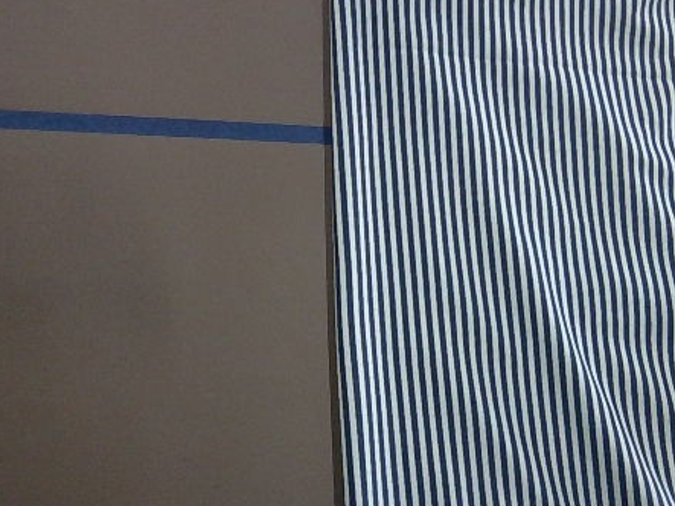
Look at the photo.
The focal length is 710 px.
Prompt: How far does the camera sit from the surface at (508, 174)?
A) 239 millimetres
B) 385 millimetres
C) 619 millimetres
D) 149 millimetres
Response: B

Prompt: How far does the camera sit from the surface at (37, 269)?
A) 355 millimetres
B) 616 millimetres
Response: A

Prompt: How far does the camera sit from the surface at (51, 95)?
A) 748 millimetres
B) 187 millimetres
C) 374 millimetres
D) 1495 millimetres
Response: C

Prompt: How far does the camera sit from the surface at (346, 311)?
A) 760 millimetres
B) 364 millimetres
Response: B

Prompt: How far does the camera sit from the surface at (514, 485)?
A) 562 millimetres
B) 351 millimetres
Response: B

